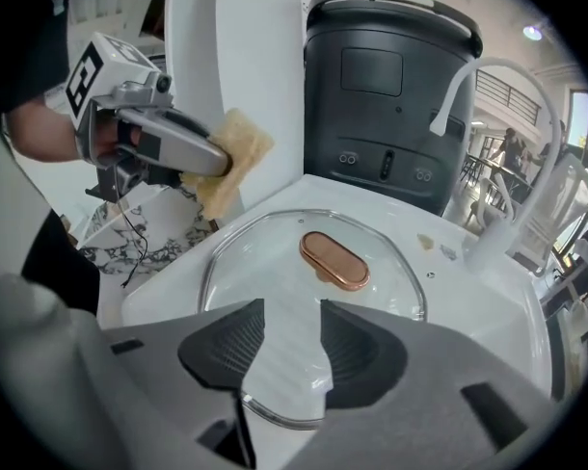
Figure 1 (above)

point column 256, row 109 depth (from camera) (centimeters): 21.4
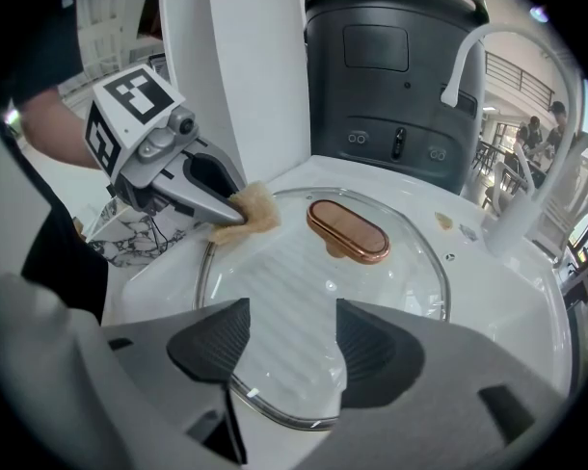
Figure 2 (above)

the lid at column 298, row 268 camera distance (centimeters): 19.6
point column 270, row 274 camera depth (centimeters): 18.9
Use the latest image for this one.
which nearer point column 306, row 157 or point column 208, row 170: point column 208, row 170
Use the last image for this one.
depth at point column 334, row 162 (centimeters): 32.1
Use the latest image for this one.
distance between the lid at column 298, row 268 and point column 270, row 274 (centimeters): 3.9
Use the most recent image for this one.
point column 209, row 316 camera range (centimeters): 6.8
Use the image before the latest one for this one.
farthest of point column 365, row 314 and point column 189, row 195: point column 189, row 195
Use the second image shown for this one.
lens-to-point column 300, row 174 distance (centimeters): 30.1
